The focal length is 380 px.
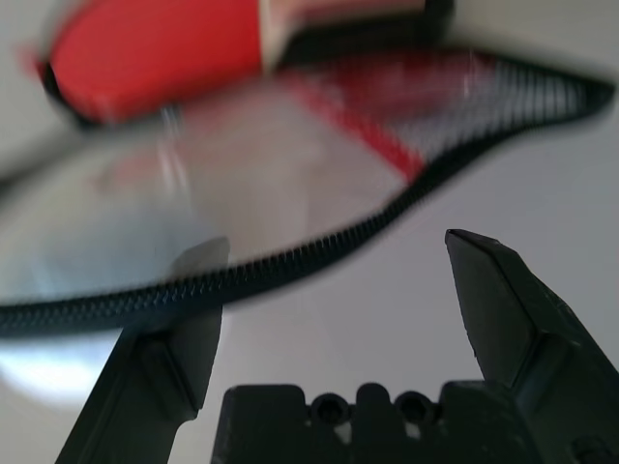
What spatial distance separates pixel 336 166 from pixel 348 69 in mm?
73

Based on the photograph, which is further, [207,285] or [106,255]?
[106,255]

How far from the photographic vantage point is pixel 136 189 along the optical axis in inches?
9.01

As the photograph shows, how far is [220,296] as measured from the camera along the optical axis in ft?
0.303

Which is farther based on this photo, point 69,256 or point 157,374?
point 69,256

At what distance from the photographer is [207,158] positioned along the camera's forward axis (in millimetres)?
232

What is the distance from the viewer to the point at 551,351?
70 millimetres

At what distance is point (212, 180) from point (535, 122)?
0.623ft

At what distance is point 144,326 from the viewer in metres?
0.081

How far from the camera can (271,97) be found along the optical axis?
24.7cm

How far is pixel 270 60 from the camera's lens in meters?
0.259

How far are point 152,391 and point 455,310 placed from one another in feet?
0.455

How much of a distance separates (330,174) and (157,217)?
0.102 meters

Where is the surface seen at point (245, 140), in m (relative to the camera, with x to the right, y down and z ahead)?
(-0.040, -0.058, 0.235)

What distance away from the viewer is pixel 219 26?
0.282m

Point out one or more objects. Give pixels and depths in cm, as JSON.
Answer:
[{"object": "case", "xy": [319, 184], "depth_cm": 21.5}, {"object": "ping-pong paddle", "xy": [159, 58], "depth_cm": 27.6}]

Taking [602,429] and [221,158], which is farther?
[221,158]

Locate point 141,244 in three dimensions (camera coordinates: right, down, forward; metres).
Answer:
(-0.093, 0.005, 0.210)
